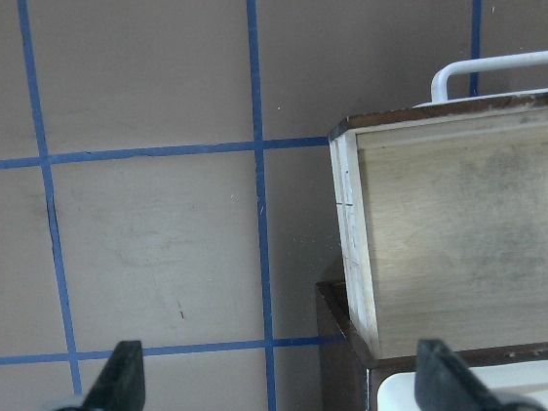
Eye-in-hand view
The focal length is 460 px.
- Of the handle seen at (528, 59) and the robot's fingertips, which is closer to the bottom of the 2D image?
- the robot's fingertips
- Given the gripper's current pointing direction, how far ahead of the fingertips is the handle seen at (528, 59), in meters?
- 0.239 meters
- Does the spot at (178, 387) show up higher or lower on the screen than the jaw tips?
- lower
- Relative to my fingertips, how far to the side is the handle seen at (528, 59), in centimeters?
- 20.7 centimeters to the right
